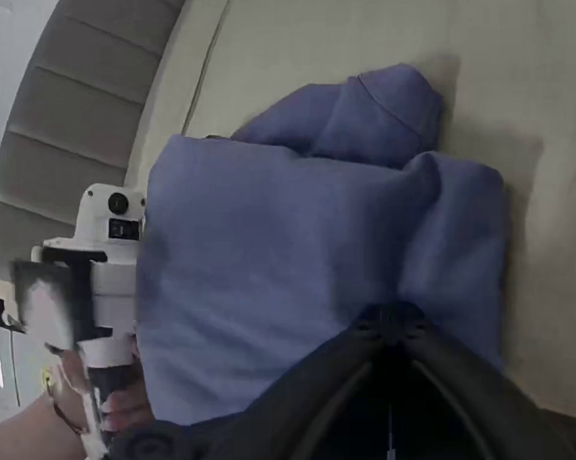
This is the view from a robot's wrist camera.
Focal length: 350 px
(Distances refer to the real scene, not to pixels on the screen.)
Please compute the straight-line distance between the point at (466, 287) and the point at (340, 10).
164 mm
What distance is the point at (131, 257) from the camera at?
229 mm
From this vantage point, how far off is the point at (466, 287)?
93 mm
